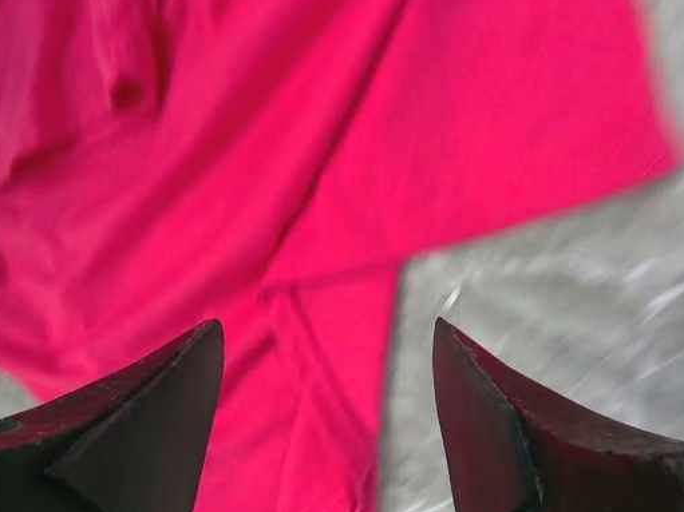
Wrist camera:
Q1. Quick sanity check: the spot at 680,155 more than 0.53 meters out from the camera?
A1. no

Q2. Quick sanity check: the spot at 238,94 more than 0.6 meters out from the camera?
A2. no

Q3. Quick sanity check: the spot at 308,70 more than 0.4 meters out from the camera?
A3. no

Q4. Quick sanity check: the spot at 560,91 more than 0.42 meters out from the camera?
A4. no

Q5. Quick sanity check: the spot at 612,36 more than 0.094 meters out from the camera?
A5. yes

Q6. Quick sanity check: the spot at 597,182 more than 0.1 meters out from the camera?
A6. yes

